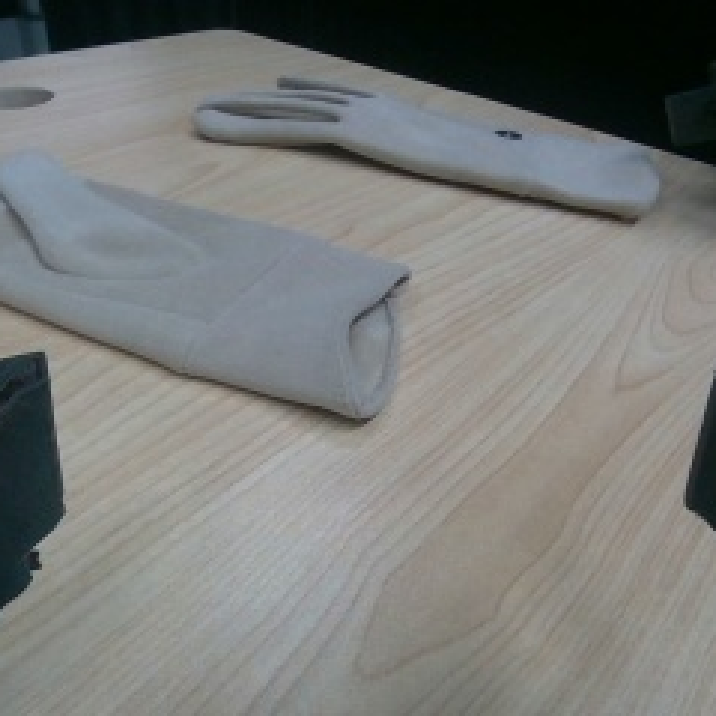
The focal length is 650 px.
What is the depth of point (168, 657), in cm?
13.0
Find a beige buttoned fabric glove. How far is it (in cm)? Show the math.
Pixel: (589, 174)
Edges: (206, 99), (658, 184)
Size in pixels = sqrt((658 - 206)^2 + (184 - 99)^2) = 460 px
True size: about 24.7 cm
Depth = focal length * true size / size in pixels = 650 * 24.7 / 460 = 34.9 cm
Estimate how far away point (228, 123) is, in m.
0.36
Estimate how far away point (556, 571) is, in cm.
15.1
